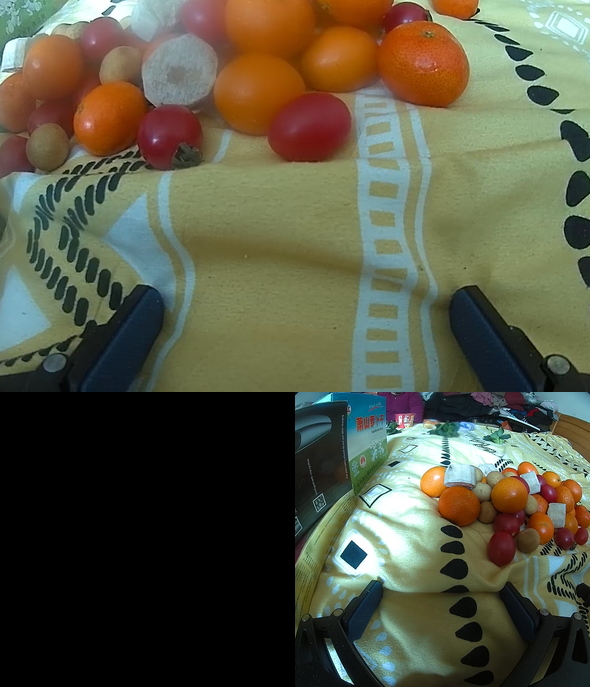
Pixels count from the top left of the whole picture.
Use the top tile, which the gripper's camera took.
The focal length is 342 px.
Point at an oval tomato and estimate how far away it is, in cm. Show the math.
Location: (309, 125)
Endpoints: (269, 127), (350, 127)
Size in pixels = 350 - 269 = 81 px
Actual size ≈ 3.0 cm
Distance from the camera = focal length · actual size / size in pixels = 342 · 3.0 / 81 = 12.7 cm
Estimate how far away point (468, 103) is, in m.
0.14
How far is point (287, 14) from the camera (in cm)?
12.9
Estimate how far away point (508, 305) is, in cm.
8.7
